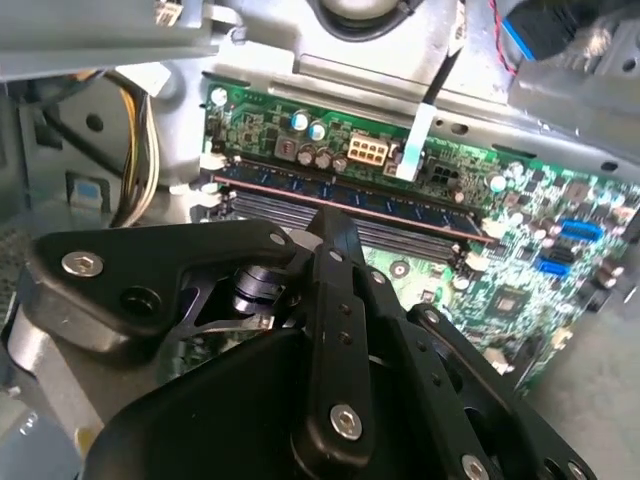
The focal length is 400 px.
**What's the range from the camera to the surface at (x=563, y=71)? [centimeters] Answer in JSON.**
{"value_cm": 15.4}

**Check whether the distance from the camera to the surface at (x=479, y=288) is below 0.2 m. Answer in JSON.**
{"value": false}

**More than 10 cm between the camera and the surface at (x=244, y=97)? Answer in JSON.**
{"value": true}

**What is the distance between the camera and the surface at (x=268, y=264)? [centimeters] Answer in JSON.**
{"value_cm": 10.6}

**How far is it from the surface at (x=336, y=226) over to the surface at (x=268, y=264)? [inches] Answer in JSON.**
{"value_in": 1.8}

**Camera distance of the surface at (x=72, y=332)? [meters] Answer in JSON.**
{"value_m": 0.064}

